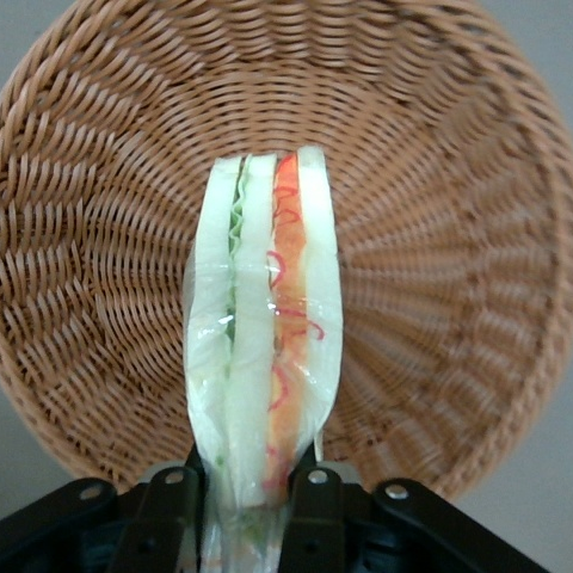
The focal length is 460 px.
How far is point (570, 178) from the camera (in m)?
0.201
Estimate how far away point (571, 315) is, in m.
0.215
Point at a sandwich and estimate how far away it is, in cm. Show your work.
Location: (264, 322)
Opposite edges: (184, 359), (340, 359)
Size in the image = 340 - 184 = 156 px
Physical size ≈ 4.8 cm
Depth = focal length * physical size / size in the image = 460 * 4.8 / 156 = 14.2 cm
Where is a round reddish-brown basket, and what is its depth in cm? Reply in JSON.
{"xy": [470, 239], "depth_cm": 25.1}
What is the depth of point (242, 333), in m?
0.143
